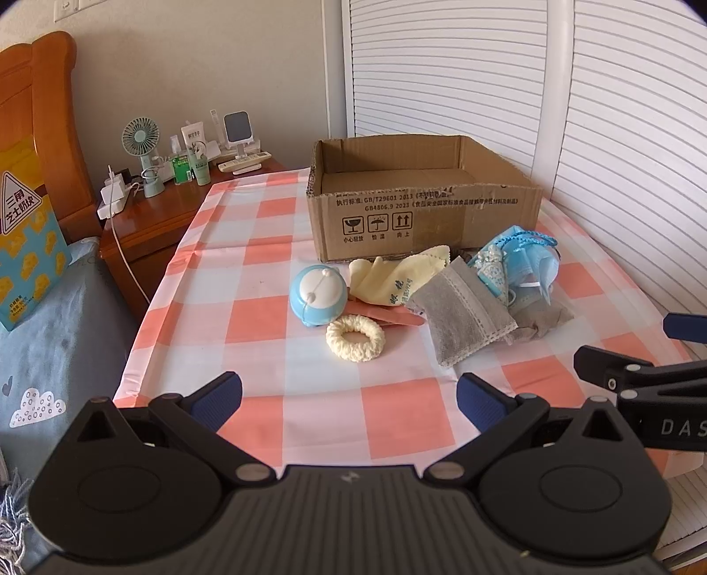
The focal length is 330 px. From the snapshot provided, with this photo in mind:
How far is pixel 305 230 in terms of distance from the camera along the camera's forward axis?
40.5 cm

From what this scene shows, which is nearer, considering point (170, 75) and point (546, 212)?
point (546, 212)

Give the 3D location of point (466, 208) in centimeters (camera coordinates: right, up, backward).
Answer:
(12.0, 9.1, -31.2)

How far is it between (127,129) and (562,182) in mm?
954

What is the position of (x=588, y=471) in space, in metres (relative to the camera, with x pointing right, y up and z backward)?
(0.051, -0.037, -0.049)

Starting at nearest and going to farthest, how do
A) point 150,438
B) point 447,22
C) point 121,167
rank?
point 150,438 → point 447,22 → point 121,167

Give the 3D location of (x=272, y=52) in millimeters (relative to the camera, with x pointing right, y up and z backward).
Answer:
(-242, 777, -815)

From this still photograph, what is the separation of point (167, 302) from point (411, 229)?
26.6 cm

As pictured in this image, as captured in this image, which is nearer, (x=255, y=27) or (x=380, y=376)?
(x=380, y=376)

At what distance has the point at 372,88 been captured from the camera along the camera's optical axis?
34.16 inches

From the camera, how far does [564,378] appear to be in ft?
0.706

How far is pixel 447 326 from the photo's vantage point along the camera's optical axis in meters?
0.243

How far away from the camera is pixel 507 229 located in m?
0.303

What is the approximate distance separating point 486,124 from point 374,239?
48.5cm

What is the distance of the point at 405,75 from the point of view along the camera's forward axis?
72.2 cm

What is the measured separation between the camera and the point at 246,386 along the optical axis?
0.238 m

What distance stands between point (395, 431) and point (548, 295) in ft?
0.568

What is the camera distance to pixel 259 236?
0.401 m

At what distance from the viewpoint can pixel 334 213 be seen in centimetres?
30.6

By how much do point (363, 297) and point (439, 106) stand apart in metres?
0.644

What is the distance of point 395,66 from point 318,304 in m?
0.824

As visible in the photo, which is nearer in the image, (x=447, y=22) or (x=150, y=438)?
(x=150, y=438)

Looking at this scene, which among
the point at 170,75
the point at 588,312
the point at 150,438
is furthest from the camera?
the point at 170,75
